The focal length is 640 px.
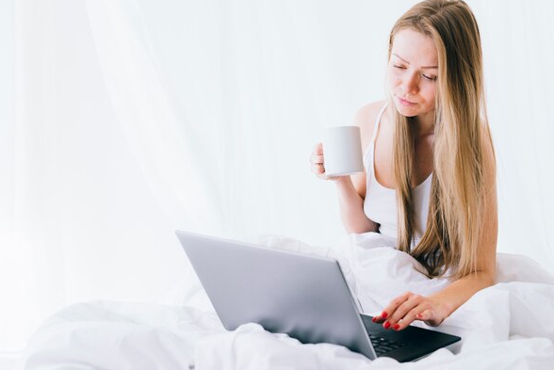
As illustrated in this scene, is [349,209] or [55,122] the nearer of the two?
[349,209]

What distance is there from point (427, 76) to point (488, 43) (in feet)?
4.66

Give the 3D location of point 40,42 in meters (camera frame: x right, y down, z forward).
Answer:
(-0.92, -0.55, 2.49)

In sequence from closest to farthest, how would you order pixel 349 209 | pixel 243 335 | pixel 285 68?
pixel 243 335
pixel 349 209
pixel 285 68

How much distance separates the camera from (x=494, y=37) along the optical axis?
2.82 meters

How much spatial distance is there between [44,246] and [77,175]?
320 millimetres

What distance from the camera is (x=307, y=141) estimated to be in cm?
297

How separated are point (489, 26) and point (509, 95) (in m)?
0.32

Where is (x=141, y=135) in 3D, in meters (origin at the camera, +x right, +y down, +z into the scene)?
(-0.57, -0.21, 2.69)

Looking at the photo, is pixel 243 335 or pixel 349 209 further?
pixel 349 209

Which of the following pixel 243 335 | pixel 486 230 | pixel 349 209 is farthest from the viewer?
pixel 349 209

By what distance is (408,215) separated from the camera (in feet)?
5.74

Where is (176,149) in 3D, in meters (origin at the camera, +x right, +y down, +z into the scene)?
(-0.43, -0.15, 2.73)

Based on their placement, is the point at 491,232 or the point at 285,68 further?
the point at 285,68

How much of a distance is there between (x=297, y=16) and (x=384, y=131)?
114cm

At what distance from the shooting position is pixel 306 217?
2973mm

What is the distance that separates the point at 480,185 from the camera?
160cm

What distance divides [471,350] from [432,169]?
787 mm

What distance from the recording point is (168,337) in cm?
103

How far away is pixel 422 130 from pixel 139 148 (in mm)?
1287

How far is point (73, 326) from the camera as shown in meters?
1.06

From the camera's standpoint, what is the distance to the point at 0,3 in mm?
2437

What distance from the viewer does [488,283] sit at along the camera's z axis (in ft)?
4.89
